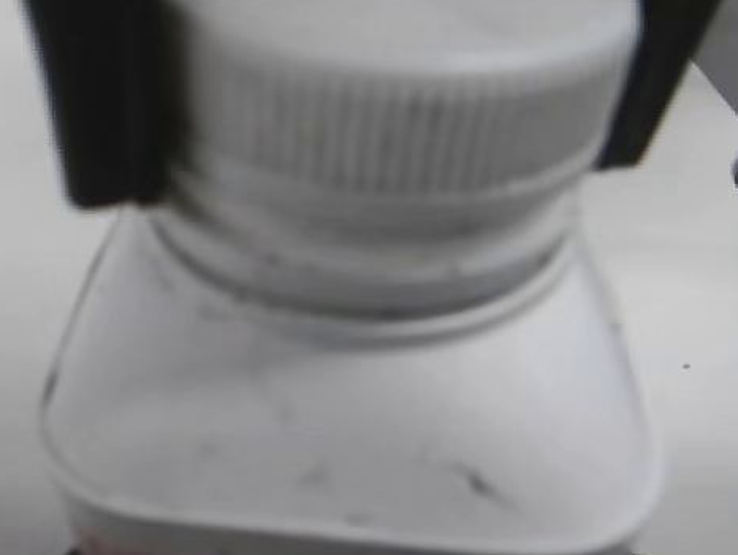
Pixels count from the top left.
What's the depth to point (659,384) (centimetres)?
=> 21.5 centimetres
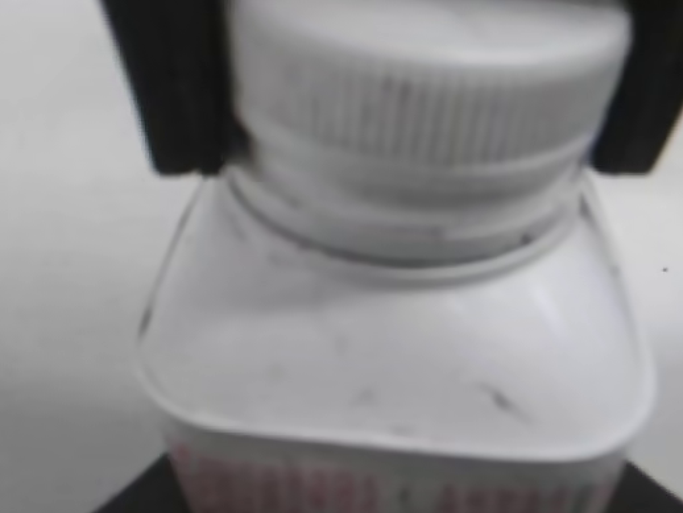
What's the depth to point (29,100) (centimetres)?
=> 21.4 centimetres
